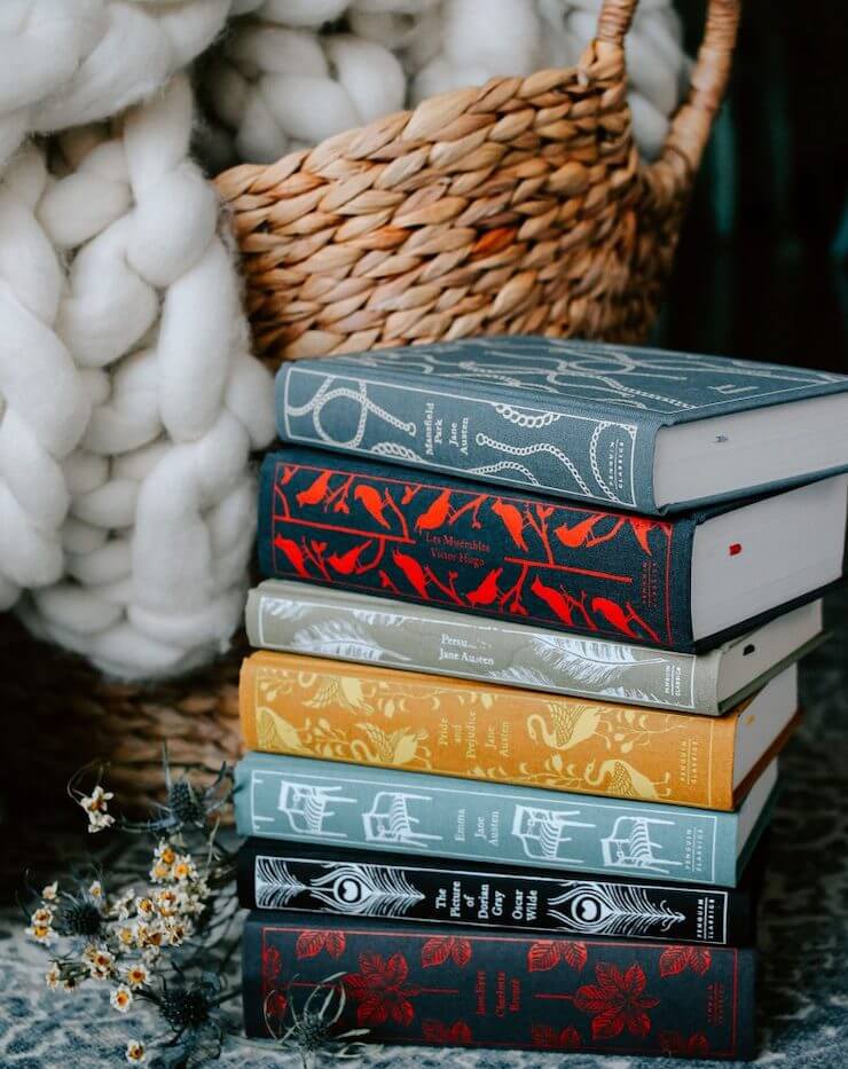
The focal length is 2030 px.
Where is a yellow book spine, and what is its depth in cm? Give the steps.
Pixel: (484, 732)
Endpoints: (240, 698), (731, 767)
Apparent size = √((731 − 240)² + (767 − 698)²) = 496 px
True size ≈ 20.0 cm
Distance from the camera = focal length × true size ÷ apparent size = 2030 × 20.0 ÷ 496 = 81.9 cm
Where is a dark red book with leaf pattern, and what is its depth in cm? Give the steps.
Pixel: (502, 988)
Endpoints: (244, 967), (753, 1008)
Apparent size = √((753 − 244)² + (1008 − 967)²) = 511 px
True size ≈ 20.2 cm
Distance from the camera = focal length × true size ÷ apparent size = 2030 × 20.2 ÷ 511 = 80.2 cm
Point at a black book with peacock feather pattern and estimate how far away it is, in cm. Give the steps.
Pixel: (491, 893)
Endpoints: (238, 874), (752, 916)
Apparent size = √((752 − 238)² + (916 − 874)²) = 516 px
True size ≈ 20.5 cm
Distance from the camera = focal length × true size ÷ apparent size = 2030 × 20.5 ÷ 516 = 80.6 cm
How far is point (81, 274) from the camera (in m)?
0.80
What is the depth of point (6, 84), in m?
0.75
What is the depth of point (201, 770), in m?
0.96
